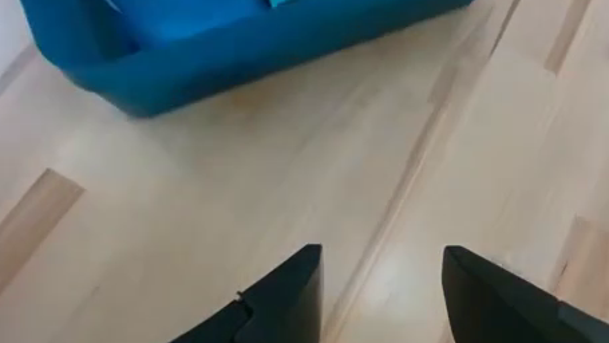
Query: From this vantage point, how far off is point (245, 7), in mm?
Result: Point (245, 7) sits about 260mm away.
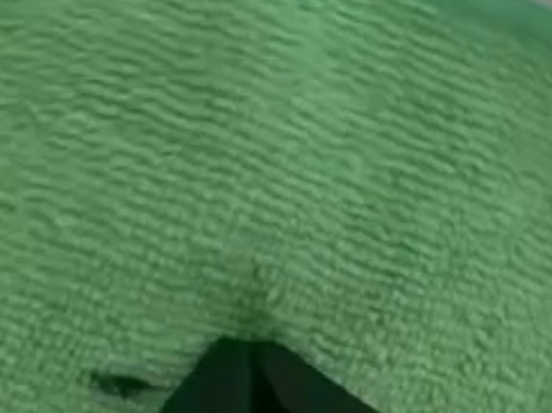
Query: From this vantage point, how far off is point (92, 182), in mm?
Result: Point (92, 182) sits about 102mm away.
